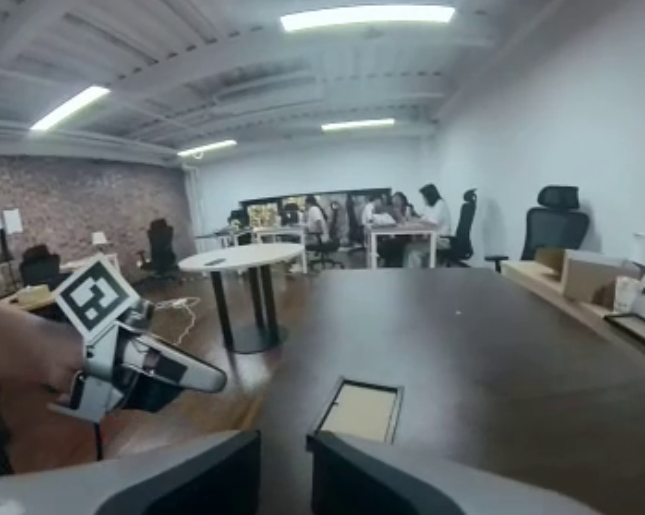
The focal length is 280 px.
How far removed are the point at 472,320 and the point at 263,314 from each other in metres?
1.829

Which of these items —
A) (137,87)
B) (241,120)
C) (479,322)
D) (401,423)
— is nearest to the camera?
(401,423)

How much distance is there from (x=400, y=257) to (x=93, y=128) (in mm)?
4585

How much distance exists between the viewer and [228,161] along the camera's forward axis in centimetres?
473.0

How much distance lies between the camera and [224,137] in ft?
15.273

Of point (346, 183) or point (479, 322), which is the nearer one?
point (479, 322)

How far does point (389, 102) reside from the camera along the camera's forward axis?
4.430 metres

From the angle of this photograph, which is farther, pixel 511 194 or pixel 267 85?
pixel 267 85

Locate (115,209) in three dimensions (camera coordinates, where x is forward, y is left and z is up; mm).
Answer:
(3646, 3105, 838)

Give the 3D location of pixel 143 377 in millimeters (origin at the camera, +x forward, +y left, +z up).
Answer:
(229, 179, -116)

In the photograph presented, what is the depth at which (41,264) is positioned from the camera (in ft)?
6.186

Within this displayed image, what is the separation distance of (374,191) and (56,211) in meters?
4.743

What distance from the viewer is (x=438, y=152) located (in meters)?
4.513

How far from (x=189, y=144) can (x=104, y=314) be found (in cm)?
531.4

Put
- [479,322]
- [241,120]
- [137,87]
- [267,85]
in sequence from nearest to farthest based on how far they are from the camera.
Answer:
[479,322], [137,87], [267,85], [241,120]

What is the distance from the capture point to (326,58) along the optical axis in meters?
3.007

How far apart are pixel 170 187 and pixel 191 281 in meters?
2.168

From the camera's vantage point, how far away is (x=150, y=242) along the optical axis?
3.838 m

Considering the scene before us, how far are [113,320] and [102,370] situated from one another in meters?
0.049

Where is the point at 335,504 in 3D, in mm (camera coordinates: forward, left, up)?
(74, -7, -84)

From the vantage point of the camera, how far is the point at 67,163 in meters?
2.856

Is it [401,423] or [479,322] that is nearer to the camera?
[401,423]

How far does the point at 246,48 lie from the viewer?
2.388 m
